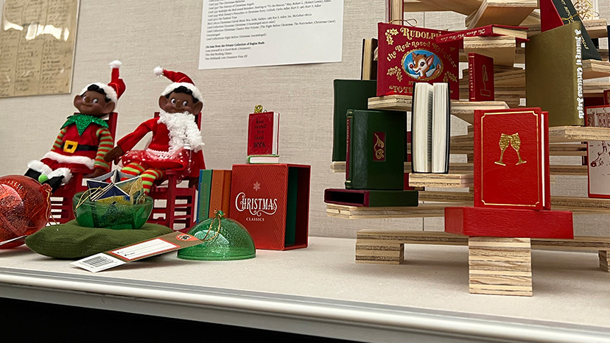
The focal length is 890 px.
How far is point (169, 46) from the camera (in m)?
1.203
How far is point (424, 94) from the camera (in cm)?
70.1
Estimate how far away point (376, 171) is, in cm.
73.4
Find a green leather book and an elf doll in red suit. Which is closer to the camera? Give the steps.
Green leather book: at (556, 74), depth ≈ 69.8 cm
Elf doll in red suit: at (82, 136), depth ≈ 96.6 cm
Depths: 69.8 < 96.6
Closer to the camera: green leather book
